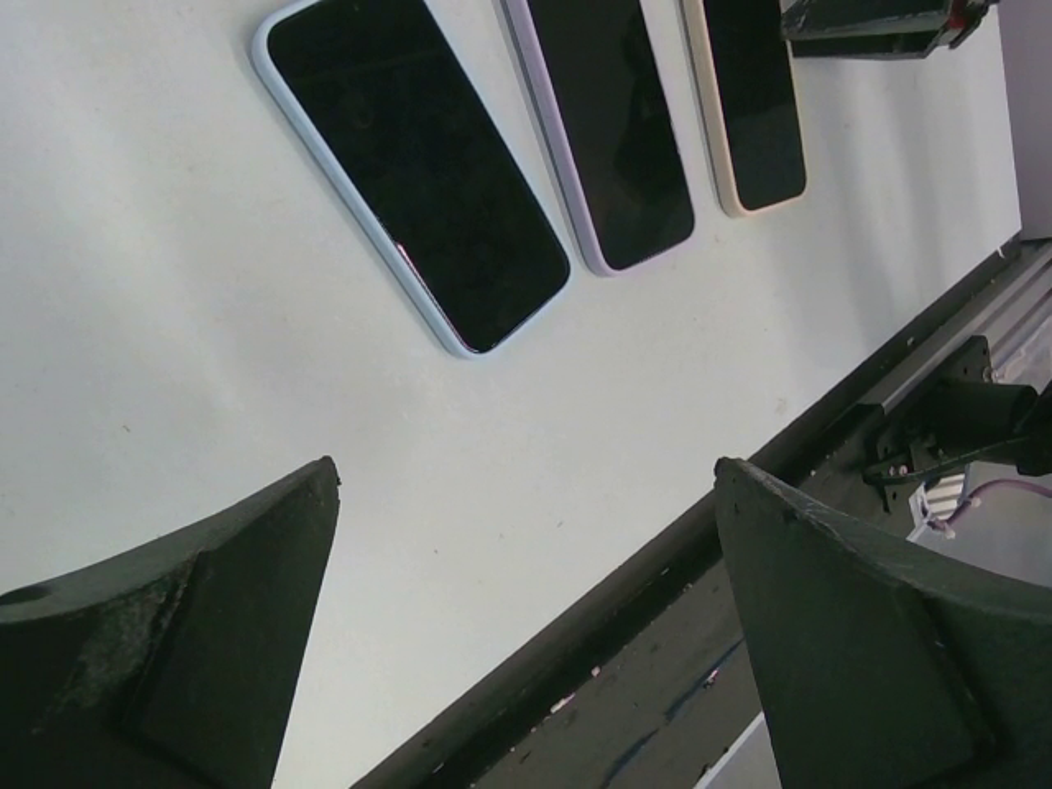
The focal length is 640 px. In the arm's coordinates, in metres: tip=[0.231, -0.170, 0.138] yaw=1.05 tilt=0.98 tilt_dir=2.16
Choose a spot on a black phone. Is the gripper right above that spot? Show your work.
Black phone: at (743, 66)
Spot straight below the gripper: (347, 433)
Offset right in the image: about 0.227 m
Offset up in the image: about 0.198 m
Image right, in the arm's axes = (cos(yaw), sin(yaw)) = (cos(1.05), sin(1.05)) = (0.498, 0.867)
Image up, in the arm's axes = (-sin(yaw), cos(yaw)) = (-0.867, 0.498)
Move = offset right * image right + offset up * image up = 0.227 * (0.498, 0.867) + 0.198 * (-0.867, 0.498) = (-0.059, 0.295) m
New position = tip + move = (0.231, -0.170) + (-0.059, 0.295) = (0.172, 0.125) m
Length of the move = sqrt((-0.059)^2 + 0.295^2) = 0.301 m
Lined up (within 0.02 m)? 0.301 >= 0.02, so no
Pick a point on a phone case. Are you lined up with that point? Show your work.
Phone case: at (702, 61)
Spot straight below the gripper: (347, 433)
Offset right in the image: about 0.200 m
Offset up in the image: about 0.196 m
Image right, in the arm's axes = (cos(yaw), sin(yaw)) = (cos(1.05), sin(1.05)) = (0.498, 0.867)
Image up, in the arm's axes = (-sin(yaw), cos(yaw)) = (-0.867, 0.498)
Move = offset right * image right + offset up * image up = 0.200 * (0.498, 0.867) + 0.196 * (-0.867, 0.498) = (-0.070, 0.271) m
New position = tip + move = (0.231, -0.170) + (-0.070, 0.271) = (0.161, 0.101) m
Length of the move = sqrt((-0.070)^2 + 0.271^2) = 0.280 m
Lined up (within 0.02 m)? 0.280 >= 0.02, so no
